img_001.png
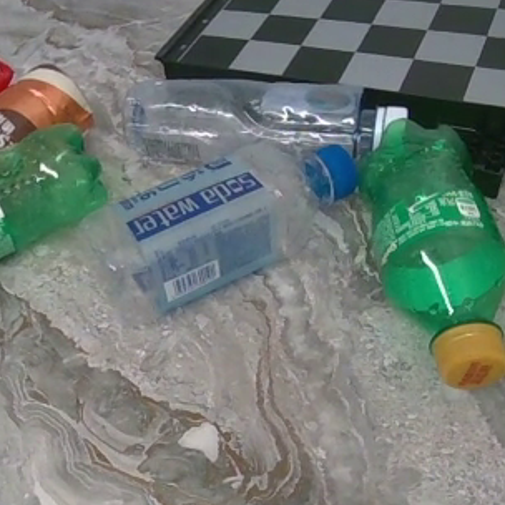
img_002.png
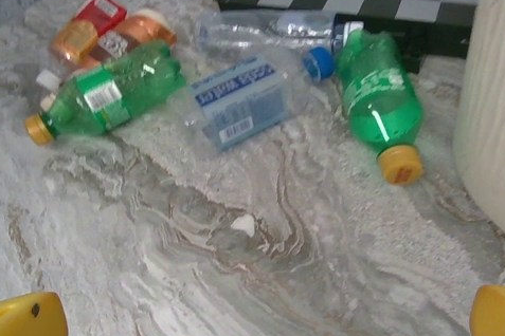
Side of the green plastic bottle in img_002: left.
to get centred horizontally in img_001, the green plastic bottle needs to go left.
